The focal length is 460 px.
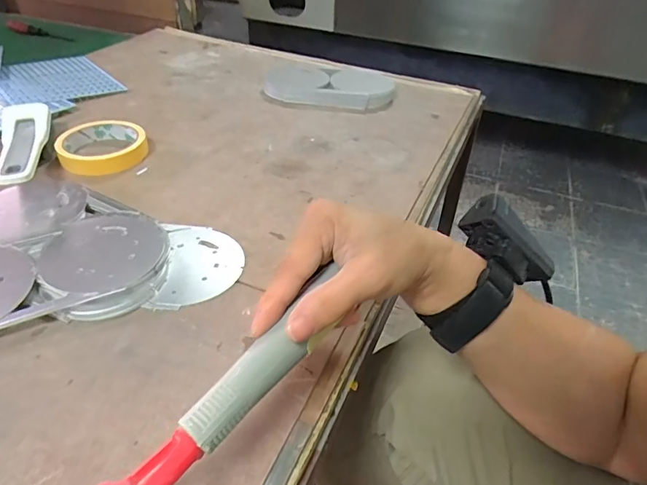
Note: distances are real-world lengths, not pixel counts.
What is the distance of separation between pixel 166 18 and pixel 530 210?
4.484ft

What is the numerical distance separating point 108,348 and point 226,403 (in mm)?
141

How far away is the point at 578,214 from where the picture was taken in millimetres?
1662

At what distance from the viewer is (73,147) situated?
0.533m

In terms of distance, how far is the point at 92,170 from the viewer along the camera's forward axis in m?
0.507

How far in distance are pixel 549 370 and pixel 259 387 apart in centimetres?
19.6

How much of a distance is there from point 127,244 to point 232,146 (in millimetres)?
210

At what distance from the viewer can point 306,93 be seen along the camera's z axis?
0.674 meters

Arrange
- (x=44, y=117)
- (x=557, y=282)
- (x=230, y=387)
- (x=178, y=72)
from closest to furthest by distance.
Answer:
1. (x=230, y=387)
2. (x=44, y=117)
3. (x=178, y=72)
4. (x=557, y=282)

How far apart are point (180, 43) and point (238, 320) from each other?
69.6cm

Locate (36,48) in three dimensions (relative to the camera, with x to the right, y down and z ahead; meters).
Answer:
(-0.646, -0.437, 1.033)

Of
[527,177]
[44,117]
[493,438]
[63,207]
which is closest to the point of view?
[493,438]

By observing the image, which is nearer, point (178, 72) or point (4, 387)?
point (4, 387)

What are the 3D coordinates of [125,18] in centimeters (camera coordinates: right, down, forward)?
(-45.0, -51.0, 104.6)

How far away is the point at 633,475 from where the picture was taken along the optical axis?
0.316 m

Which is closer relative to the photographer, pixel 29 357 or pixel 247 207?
pixel 29 357

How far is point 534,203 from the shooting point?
5.694 feet

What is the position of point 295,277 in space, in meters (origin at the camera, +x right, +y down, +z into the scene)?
(-0.016, 0.020, 0.265)

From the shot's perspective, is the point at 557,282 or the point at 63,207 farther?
the point at 557,282

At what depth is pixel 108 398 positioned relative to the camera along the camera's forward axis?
0.975ft

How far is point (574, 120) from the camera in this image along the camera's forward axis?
1.449m

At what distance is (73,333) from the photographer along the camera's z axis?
337 millimetres

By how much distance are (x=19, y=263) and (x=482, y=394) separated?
38.6 centimetres
